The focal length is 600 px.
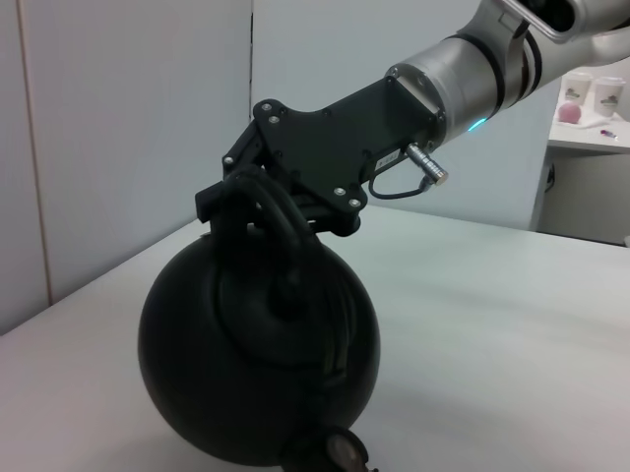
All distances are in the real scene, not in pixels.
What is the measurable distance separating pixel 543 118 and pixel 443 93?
0.468m

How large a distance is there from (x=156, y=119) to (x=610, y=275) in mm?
518

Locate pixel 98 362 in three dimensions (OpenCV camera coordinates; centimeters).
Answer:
(-15.9, 9.4, 45.8)

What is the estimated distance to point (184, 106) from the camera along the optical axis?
682mm

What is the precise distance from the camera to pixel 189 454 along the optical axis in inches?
14.68

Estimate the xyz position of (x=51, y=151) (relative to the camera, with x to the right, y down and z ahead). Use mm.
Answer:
(-213, -72, 501)

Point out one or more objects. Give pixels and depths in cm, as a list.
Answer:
- handle (284,220): 25.6 cm

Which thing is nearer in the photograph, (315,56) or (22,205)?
(22,205)

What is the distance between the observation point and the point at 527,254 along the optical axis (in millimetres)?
705

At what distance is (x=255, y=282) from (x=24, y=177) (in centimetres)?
29.1

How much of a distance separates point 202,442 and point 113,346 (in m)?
0.222

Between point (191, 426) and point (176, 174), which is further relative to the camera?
point (176, 174)

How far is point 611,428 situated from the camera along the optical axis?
418 mm

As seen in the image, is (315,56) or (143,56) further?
(315,56)

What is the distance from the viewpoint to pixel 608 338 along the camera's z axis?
0.533 meters

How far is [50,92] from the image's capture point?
0.488 metres

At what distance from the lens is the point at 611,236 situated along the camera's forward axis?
204.8 cm

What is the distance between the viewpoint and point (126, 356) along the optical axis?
1.533 feet
